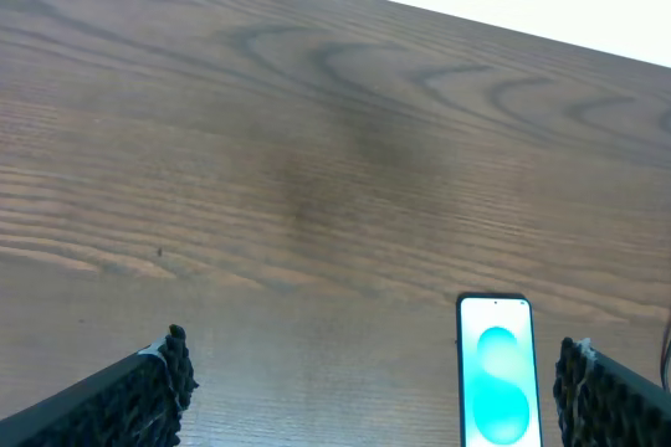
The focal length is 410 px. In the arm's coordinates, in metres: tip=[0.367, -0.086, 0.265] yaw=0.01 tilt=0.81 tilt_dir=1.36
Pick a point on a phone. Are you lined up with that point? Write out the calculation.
Phone: at (497, 379)
Spot straight below the gripper: (305, 361)
Error right in the picture ≈ 0.176 m
Error up in the picture ≈ -0.015 m
Picture right, in the arm's axes = (cos(yaw), sin(yaw)) = (cos(0.01), sin(0.01)) = (1.000, 0.010)
Picture up, in the arm's axes = (-sin(yaw), cos(yaw)) = (-0.010, 1.000)
Move = error right × picture right + error up × picture up = 0.176 × (1.000, 0.010) + (-0.015) × (-0.010, 1.000) = (0.176, -0.013) m
Target = tip + move = (0.367, -0.086) + (0.176, -0.013) = (0.543, -0.099) m
Distance to move = √(0.176² + (-0.013)²) = 0.176 m
Lined up (within 0.02 m)? 0.176 ≥ 0.02, so no
